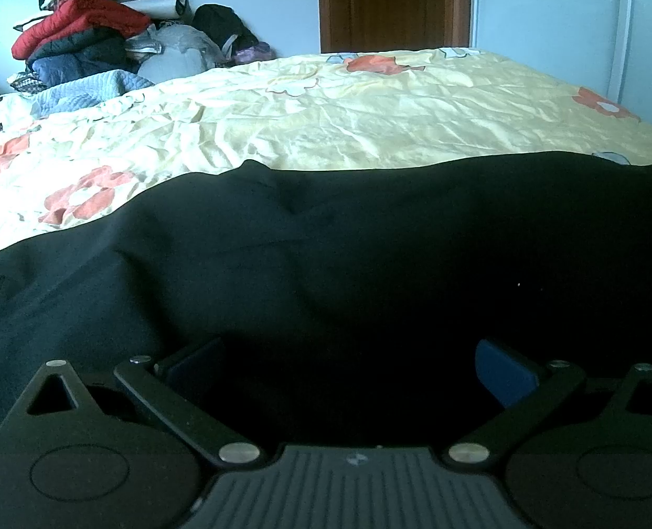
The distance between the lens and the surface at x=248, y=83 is 47.6 cm.
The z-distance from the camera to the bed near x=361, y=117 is 34.3 cm.
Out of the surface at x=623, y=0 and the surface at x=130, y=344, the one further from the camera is the surface at x=623, y=0.
